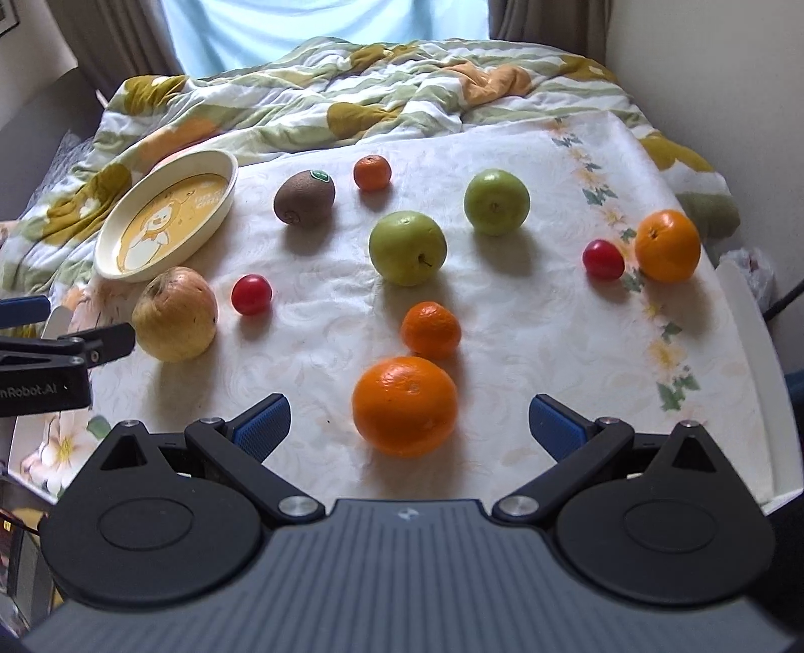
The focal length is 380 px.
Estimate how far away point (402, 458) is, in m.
0.206
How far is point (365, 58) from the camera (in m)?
0.947
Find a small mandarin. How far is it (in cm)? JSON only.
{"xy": [431, 329], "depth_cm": 21.9}
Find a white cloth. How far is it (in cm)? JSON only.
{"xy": [502, 321], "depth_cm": 24.8}
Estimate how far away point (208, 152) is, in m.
0.368
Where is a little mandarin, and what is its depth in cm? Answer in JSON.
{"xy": [372, 172], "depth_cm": 31.9}
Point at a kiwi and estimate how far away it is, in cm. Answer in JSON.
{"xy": [305, 198], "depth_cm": 29.3}
